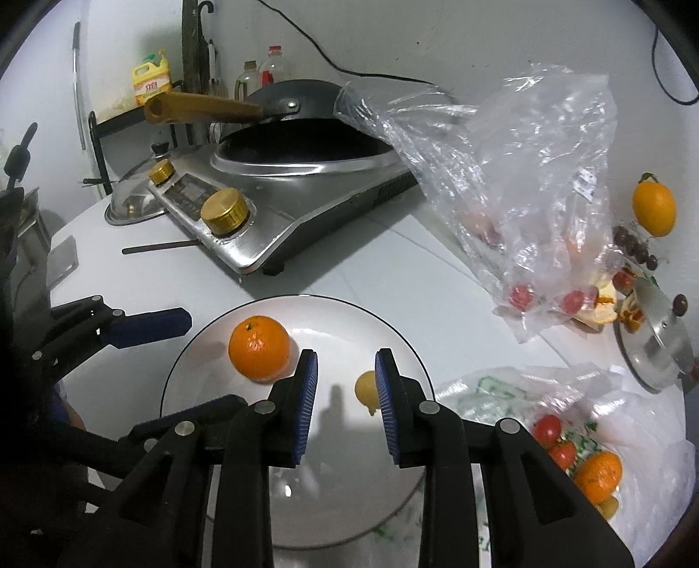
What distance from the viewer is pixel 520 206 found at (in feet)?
0.689

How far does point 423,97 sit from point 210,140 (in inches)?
32.07

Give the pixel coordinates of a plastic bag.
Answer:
(581, 441)

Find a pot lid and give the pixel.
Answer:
(655, 345)

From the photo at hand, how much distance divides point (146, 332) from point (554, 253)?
12.84 inches

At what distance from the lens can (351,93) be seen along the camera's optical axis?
295 millimetres

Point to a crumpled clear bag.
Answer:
(524, 184)

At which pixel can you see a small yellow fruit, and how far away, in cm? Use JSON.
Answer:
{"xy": [366, 389], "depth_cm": 16.0}

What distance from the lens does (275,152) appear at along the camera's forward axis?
0.284m

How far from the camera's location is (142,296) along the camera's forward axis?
0.787 feet

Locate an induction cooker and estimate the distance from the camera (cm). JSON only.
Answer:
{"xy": [271, 219], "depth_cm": 20.6}

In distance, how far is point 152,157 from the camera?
0.409m

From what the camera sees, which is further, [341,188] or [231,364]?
[341,188]

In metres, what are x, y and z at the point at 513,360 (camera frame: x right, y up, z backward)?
(0.152, -0.068, -0.203)

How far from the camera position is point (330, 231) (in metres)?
0.314

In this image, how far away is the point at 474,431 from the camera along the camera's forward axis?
6.7 centimetres

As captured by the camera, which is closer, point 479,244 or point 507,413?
point 507,413

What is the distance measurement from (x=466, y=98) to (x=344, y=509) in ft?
1.977

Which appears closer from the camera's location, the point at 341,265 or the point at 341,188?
the point at 341,188

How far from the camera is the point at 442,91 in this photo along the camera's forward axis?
0.356 metres

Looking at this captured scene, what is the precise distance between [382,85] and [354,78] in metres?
0.239

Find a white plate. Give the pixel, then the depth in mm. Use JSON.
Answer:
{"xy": [192, 372], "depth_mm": 163}

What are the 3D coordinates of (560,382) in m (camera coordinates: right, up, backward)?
(0.138, -0.063, -0.123)
